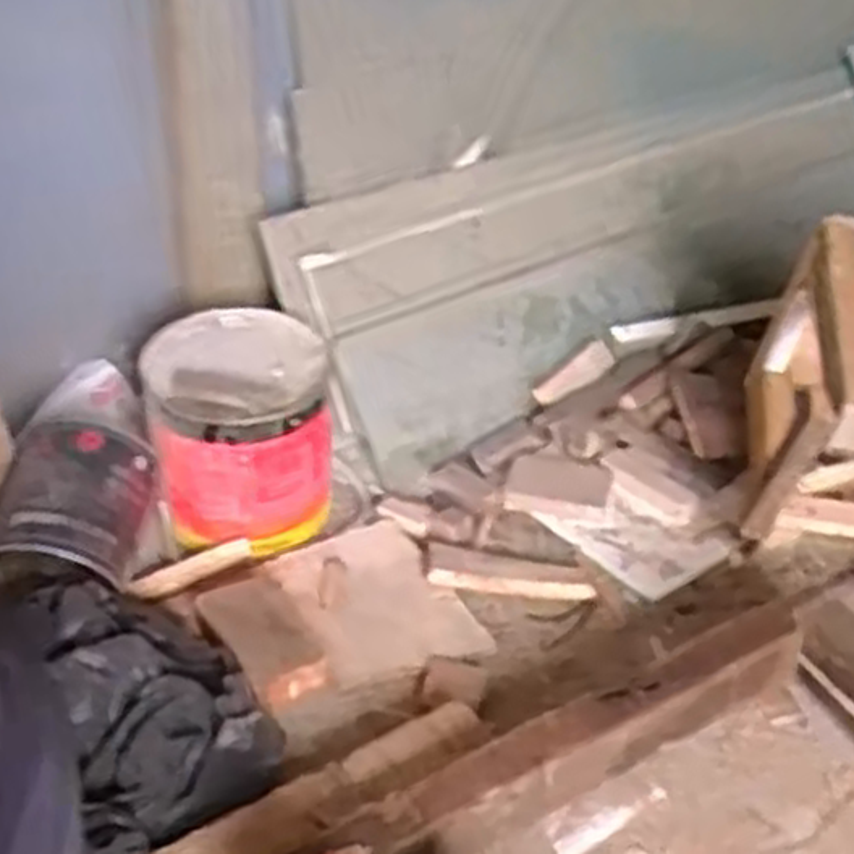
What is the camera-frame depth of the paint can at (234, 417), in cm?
103.9
